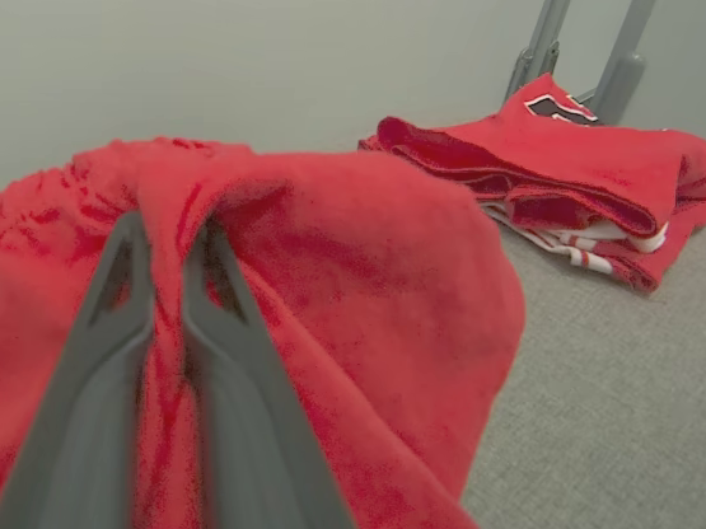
depth gap the surface at (663, 243) vs the surface at (665, 398): 0.08 metres.
depth gap the surface at (480, 97) vs the surface at (612, 417): 0.87 metres.
depth gap the surface at (436, 55) vs the surface at (571, 360): 0.67 metres.
measured depth of the surface at (496, 74): 1.16 metres.
